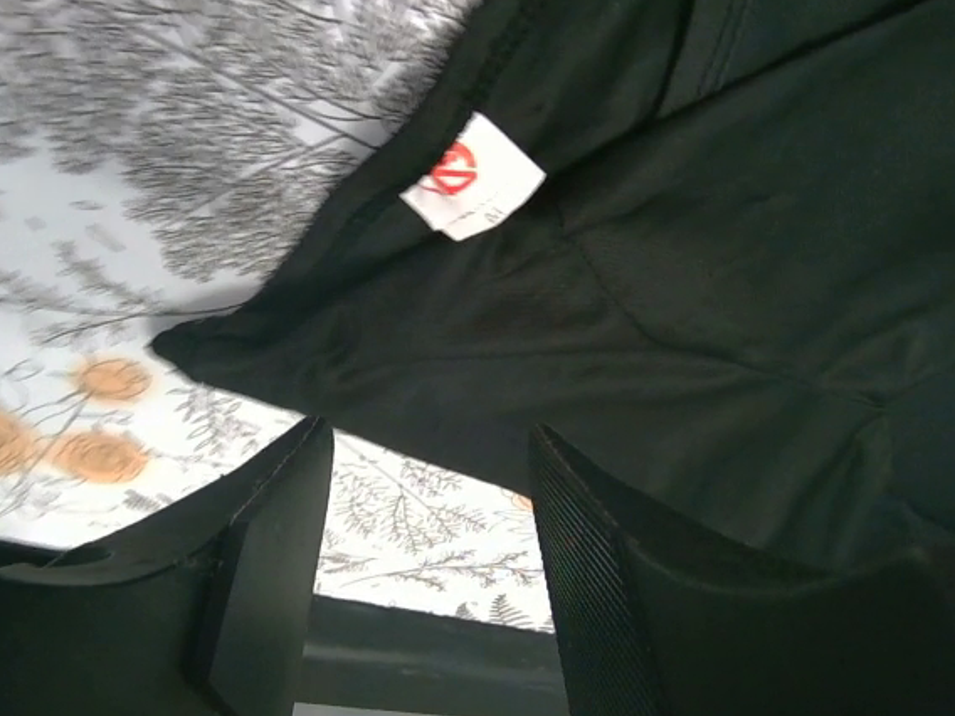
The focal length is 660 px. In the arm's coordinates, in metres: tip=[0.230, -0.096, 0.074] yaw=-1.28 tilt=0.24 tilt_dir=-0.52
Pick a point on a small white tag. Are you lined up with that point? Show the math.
Small white tag: at (486, 179)
Going straight down, the gripper lands at: (397, 309)
Gap right in the image ≈ 0.022 m
Gap up in the image ≈ 0.039 m
Image right, in the arm's axes = (cos(yaw), sin(yaw)) = (cos(-1.28), sin(-1.28)) = (0.287, -0.958)
Image up, in the arm's axes = (-sin(yaw), cos(yaw)) = (0.958, 0.287)
Move = gap right · image right + gap up · image up = 0.022 · (0.287, -0.958) + 0.039 · (0.958, 0.287) = (0.044, -0.010) m
Target = tip + move = (0.230, -0.096) + (0.044, -0.010) = (0.274, -0.106) m
Length of the move = √(0.044² + (-0.010)²) = 0.045 m
Lined up (within 0.02 m)? 0.045 ≥ 0.02, so no
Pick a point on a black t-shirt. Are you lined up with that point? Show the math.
Black t-shirt: at (730, 298)
Going straight down, the gripper lands at: (397, 309)
Gap right in the image ≈ 0.106 m
Gap up in the image ≈ -0.011 m
Image right, in the arm's axes = (cos(yaw), sin(yaw)) = (cos(-1.28), sin(-1.28)) = (0.287, -0.958)
Image up, in the arm's axes = (-sin(yaw), cos(yaw)) = (0.958, 0.287)
Move = gap right · image right + gap up · image up = 0.106 · (0.287, -0.958) + (-0.011) · (0.958, 0.287) = (0.020, -0.105) m
Target = tip + move = (0.230, -0.096) + (0.020, -0.105) = (0.250, -0.201) m
Length of the move = √(0.020² + (-0.105)²) = 0.107 m
Lined up (within 0.02 m)? 0.107 ≥ 0.02, so no
